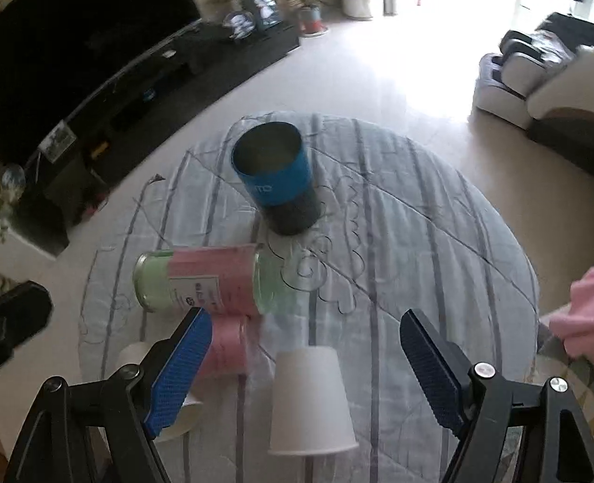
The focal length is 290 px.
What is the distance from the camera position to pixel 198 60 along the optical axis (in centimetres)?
138.5

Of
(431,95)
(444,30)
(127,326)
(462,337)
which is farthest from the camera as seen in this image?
(444,30)

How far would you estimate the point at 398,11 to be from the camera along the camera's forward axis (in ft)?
6.193

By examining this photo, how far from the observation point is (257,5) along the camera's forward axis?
1428mm

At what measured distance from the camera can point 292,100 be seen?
1.503 metres

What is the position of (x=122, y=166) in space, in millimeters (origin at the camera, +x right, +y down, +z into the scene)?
(-994, -423, 1413)

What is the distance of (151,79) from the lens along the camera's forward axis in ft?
3.991

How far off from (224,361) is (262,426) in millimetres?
80

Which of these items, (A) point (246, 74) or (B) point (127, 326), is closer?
(B) point (127, 326)

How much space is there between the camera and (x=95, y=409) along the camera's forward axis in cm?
5.7

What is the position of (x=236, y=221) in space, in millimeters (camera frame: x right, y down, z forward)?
(-72, -24, 343)

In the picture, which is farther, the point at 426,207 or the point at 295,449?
the point at 426,207

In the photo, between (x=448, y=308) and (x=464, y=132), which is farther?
(x=464, y=132)

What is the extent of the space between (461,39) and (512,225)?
172.2cm

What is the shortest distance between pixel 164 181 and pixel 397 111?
1338mm

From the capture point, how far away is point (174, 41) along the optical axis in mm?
1367

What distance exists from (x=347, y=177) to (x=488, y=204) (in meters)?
0.180

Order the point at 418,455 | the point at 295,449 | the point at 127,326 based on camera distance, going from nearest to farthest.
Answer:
the point at 295,449 → the point at 418,455 → the point at 127,326

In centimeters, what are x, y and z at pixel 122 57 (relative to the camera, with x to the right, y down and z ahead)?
(-98.0, -101.2, 116.7)

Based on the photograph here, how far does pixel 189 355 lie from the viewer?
3.70 inches

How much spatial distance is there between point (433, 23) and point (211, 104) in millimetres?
1991

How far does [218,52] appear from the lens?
4.783 feet

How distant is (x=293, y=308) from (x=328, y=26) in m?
2.448
